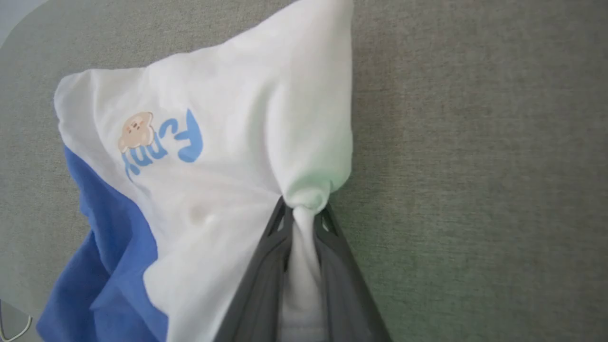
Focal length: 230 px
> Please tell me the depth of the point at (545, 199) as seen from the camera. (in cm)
The camera is 10 cm from the point at (545, 199).
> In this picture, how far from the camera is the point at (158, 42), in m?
About 0.19 m.
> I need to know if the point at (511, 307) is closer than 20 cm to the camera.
yep
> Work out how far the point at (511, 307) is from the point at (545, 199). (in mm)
approx 49 mm
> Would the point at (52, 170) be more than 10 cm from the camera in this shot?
yep
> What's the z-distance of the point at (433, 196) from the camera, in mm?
109 mm.
